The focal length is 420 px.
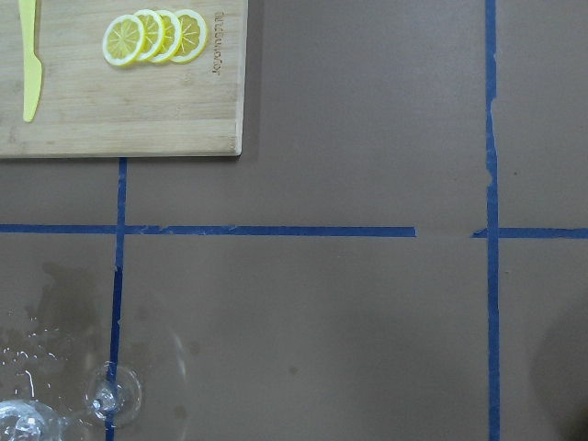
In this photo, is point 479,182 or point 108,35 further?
point 108,35

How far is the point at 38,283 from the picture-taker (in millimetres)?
499

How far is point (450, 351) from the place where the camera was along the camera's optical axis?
408 millimetres

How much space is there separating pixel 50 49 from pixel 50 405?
41.5 centimetres

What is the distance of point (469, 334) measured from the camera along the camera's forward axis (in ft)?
1.33

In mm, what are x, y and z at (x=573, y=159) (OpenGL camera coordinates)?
(264, 57, -401)

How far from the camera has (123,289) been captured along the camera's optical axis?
1.566 feet

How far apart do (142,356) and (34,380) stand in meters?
0.14

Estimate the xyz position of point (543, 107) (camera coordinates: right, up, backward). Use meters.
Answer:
(0.240, 0.108, -0.409)

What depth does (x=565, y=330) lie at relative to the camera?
1.282ft

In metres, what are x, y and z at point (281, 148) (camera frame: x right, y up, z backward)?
(-0.014, 0.076, -0.456)

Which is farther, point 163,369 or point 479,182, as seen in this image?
point 163,369

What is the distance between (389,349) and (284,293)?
0.388 ft

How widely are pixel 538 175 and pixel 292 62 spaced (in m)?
0.27

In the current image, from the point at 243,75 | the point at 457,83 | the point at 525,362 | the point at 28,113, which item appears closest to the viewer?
the point at 525,362

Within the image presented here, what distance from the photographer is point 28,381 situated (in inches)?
19.34

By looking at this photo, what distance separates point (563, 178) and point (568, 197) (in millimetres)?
19

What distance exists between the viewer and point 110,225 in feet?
1.60

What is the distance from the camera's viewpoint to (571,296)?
392 millimetres

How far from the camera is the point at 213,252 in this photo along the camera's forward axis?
0.46 metres

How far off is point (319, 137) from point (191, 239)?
17.8 centimetres

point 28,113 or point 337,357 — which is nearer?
point 337,357

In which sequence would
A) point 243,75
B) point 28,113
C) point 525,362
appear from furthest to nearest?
point 28,113 > point 243,75 > point 525,362
